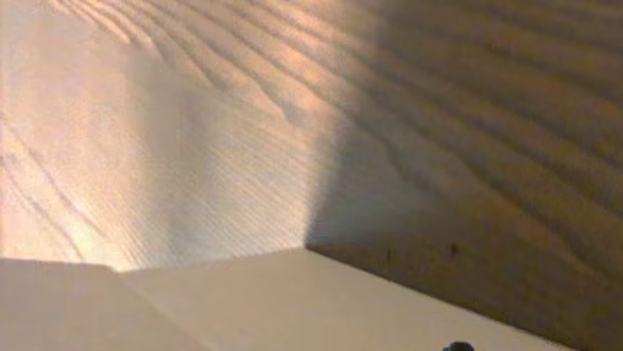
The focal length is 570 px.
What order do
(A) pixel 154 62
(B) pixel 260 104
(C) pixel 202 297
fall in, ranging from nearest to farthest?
(C) pixel 202 297, (B) pixel 260 104, (A) pixel 154 62

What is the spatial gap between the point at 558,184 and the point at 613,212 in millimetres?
21

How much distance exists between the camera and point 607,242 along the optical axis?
173mm

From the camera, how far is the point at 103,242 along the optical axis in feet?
1.858

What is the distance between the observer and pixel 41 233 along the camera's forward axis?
2.428 feet

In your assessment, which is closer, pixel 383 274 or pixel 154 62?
pixel 383 274

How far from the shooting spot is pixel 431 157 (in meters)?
0.232

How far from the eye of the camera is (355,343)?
19.4cm

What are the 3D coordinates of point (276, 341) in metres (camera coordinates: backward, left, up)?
(-0.193, 0.011, -0.055)

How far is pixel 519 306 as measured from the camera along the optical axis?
0.201m

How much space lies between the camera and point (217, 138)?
375mm

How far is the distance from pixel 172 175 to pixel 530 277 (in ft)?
0.982

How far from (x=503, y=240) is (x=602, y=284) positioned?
0.040 meters

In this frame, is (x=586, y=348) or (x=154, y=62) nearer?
(x=586, y=348)

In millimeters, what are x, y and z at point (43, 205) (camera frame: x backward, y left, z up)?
(-722, 310, -36)

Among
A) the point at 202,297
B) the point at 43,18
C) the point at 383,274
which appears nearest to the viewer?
the point at 202,297

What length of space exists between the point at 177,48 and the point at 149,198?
0.125 metres

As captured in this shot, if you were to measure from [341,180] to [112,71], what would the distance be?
30.8 centimetres

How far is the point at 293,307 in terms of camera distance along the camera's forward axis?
22.7 cm

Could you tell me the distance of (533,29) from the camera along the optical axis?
19.0 cm

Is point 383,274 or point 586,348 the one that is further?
point 383,274

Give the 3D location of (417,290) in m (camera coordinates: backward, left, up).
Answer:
(-0.242, -0.046, -0.050)

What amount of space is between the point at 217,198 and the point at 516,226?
8.82 inches
